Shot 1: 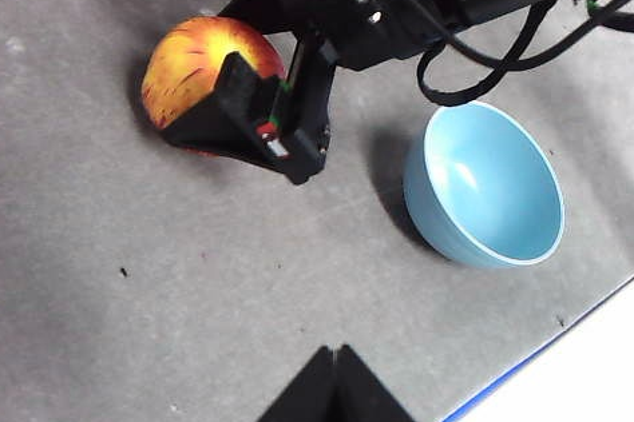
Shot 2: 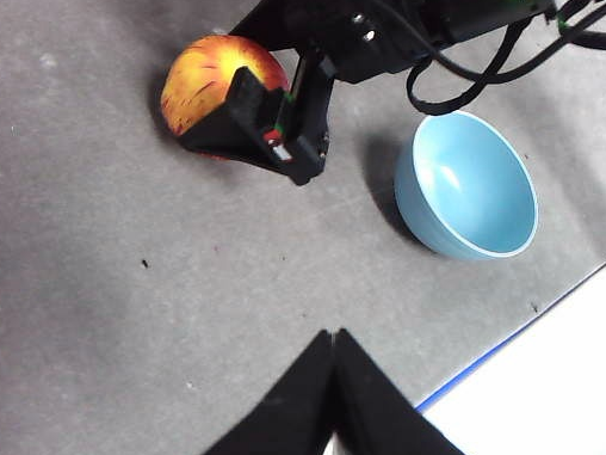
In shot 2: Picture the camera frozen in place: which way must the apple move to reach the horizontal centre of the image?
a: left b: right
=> b
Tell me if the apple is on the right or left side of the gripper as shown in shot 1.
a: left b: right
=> a
